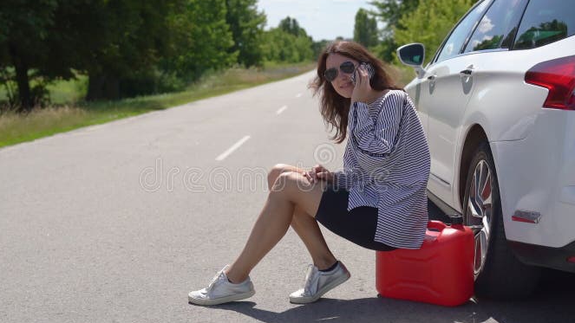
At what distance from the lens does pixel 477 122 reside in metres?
3.75

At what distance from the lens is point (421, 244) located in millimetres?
3607

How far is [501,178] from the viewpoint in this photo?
3.31 meters

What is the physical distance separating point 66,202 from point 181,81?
4069 cm

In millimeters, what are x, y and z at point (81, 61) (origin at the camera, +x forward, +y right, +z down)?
(27441, -8447, -4117)

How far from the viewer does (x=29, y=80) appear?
28.6 metres

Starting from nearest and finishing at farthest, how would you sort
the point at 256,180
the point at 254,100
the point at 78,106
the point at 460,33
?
the point at 460,33, the point at 256,180, the point at 78,106, the point at 254,100

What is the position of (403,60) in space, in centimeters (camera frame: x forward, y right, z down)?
(532, 91, -80)

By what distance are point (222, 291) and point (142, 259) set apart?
112cm

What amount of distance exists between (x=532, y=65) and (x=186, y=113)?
17.1 meters

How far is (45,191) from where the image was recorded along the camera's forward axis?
7.32 m

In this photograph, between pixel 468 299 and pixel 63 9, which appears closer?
pixel 468 299

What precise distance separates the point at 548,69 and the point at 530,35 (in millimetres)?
622

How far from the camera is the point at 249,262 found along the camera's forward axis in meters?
3.84

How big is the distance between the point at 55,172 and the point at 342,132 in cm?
567

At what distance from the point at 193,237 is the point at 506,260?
263 centimetres

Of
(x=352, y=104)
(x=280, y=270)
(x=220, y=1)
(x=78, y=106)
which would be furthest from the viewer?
(x=220, y=1)

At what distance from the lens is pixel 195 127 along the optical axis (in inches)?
588

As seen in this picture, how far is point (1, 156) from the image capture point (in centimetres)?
1035

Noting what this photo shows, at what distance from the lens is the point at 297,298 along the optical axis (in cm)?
384

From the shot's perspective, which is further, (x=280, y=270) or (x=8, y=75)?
(x=8, y=75)

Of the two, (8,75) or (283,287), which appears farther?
(8,75)

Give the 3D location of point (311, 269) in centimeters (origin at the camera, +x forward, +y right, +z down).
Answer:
(389, 14, 63)
